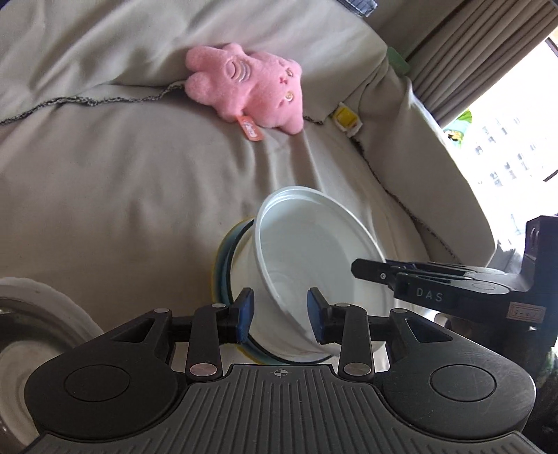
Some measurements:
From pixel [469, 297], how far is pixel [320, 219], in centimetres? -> About 14.0 centimetres
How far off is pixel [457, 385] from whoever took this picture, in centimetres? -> About 4.6 centimetres
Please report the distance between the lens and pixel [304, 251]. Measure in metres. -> About 0.232 metres
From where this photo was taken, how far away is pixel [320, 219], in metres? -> About 0.228 metres
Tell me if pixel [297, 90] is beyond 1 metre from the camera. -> No
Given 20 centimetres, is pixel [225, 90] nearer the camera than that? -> No
